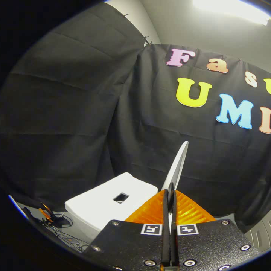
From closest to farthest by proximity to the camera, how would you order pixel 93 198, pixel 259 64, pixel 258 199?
pixel 93 198
pixel 258 199
pixel 259 64

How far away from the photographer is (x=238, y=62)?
804 mm

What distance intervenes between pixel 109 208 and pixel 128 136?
0.821 m

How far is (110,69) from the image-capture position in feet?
3.115

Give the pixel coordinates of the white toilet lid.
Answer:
[177,162]

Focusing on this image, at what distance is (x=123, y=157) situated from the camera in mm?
1079

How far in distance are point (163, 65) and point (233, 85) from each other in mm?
754

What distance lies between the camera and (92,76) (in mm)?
829

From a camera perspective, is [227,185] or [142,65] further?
[142,65]

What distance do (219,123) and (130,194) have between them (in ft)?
3.024

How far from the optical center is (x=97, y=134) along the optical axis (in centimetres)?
97.7

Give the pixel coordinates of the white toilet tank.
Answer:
[98,207]

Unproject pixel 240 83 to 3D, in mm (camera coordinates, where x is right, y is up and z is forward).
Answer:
(976, 636, 791)

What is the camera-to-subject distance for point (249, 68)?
2.442 feet

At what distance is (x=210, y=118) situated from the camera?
87.9 cm

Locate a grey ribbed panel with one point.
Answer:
[269, 227]

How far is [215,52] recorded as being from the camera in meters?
0.922

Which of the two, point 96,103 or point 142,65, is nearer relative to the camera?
point 96,103

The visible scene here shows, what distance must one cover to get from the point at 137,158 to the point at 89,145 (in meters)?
0.427

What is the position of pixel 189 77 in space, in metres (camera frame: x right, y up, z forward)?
(0.469, 0.661, 0.989)
